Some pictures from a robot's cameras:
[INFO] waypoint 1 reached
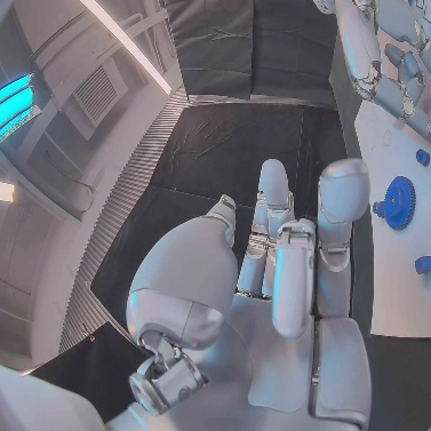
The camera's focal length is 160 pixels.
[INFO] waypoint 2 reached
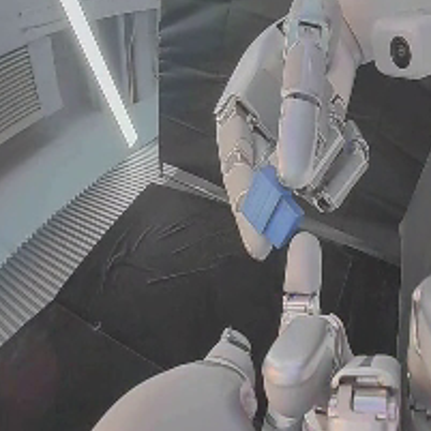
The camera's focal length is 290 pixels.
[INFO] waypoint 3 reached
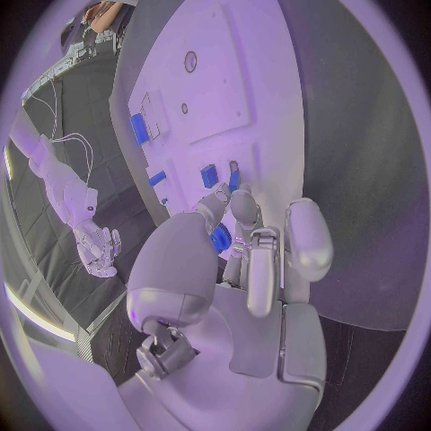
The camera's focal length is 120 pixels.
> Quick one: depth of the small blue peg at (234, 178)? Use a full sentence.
The camera is 13.3 cm from the small blue peg at (234, 178).
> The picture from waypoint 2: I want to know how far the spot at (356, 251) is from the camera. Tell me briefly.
130.1 cm, roughly.
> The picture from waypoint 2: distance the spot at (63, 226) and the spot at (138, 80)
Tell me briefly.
Somewhere around 201.5 cm.
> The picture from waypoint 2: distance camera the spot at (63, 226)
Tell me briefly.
I'd say 171.0 cm.
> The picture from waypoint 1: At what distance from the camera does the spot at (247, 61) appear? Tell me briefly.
It's 95.8 cm away.
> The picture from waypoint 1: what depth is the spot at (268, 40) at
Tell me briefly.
It's roughly 82.2 cm from the lens.
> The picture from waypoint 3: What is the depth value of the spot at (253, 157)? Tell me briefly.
11.9 cm from the camera.
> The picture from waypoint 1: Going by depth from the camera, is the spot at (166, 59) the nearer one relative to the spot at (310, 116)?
no
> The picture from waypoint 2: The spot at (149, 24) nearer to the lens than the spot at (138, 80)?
yes
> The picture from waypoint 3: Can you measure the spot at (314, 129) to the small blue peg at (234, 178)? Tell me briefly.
roughly 9.1 cm
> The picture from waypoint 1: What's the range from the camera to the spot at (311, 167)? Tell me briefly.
The depth is 86.2 cm.
